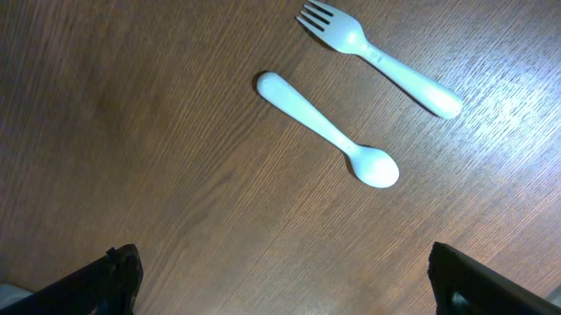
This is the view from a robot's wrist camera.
**Question:** Say the depth of the fork located at x=337, y=29. Report lengths in millimeters. Digits only.
**Answer:** 218

**Question:** Please give the horizontal and the vertical move that line up the jaws with the fork located at x=337, y=29. Report lengths in millimeters.
**Answer:** 45 right and 70 up

